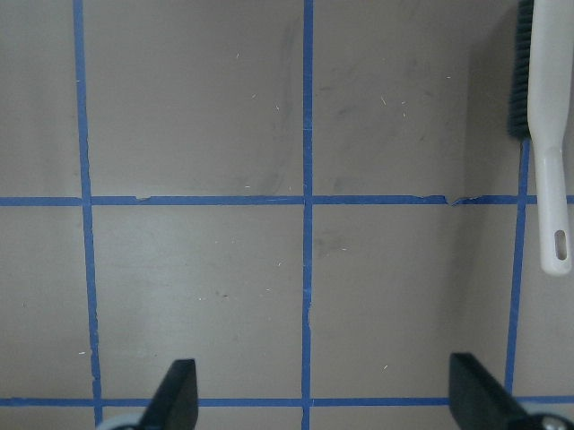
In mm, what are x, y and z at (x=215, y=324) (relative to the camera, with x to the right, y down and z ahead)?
(-83, 124, 478)

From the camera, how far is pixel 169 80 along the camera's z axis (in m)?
0.442

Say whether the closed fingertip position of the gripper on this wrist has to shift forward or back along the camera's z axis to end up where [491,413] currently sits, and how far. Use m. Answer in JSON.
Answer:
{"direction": "back", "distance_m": 0.047}

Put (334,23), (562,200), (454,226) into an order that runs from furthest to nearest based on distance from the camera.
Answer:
1. (454,226)
2. (334,23)
3. (562,200)

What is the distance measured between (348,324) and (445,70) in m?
0.299

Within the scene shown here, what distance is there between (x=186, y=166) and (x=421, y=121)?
26.0 centimetres

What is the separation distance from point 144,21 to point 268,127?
0.169 m

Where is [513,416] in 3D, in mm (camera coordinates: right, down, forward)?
(59, 53, 109)

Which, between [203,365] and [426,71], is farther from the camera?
[203,365]

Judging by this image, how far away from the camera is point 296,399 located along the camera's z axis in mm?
491

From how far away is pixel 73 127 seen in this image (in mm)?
448

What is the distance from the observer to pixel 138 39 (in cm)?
43.6

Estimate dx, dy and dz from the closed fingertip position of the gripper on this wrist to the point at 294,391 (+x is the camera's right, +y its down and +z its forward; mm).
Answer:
(-5, 149, 329)

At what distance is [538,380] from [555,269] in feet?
0.625

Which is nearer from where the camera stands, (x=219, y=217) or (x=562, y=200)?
(x=562, y=200)

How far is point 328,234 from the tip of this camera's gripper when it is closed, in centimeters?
30.8

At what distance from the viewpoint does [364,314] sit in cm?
47.7

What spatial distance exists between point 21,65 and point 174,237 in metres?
0.242

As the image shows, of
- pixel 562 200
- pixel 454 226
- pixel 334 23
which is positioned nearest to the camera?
pixel 562 200

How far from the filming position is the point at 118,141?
0.450 meters

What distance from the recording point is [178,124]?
448 mm

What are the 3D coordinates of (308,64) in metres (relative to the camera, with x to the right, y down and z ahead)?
(0.022, -0.161, 0.440)

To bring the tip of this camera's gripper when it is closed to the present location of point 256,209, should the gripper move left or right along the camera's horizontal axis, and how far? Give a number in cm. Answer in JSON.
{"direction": "left", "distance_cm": 4.7}

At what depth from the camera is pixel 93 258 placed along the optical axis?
1.532ft

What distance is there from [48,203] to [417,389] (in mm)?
470

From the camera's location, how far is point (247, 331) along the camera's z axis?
1.572 feet
